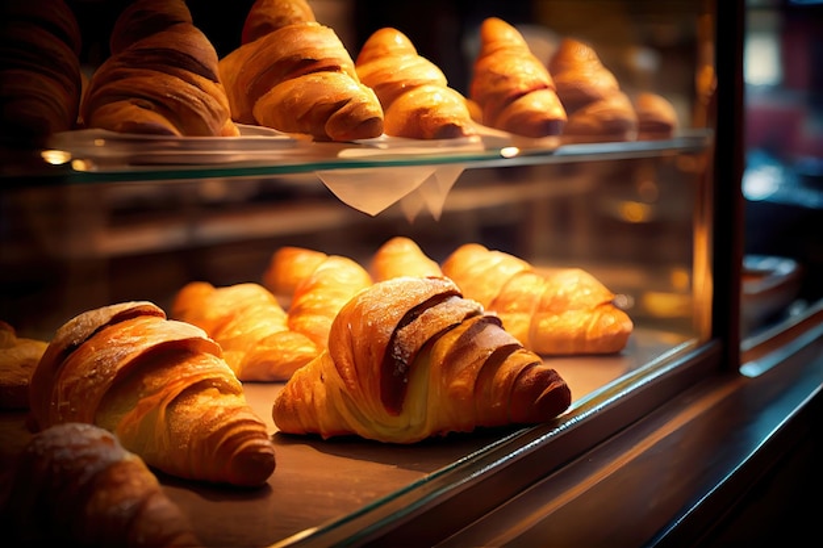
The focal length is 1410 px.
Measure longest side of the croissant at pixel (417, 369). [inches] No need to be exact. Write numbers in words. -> Six inches.
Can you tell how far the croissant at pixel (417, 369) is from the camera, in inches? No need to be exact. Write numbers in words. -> Twenty-eight inches.
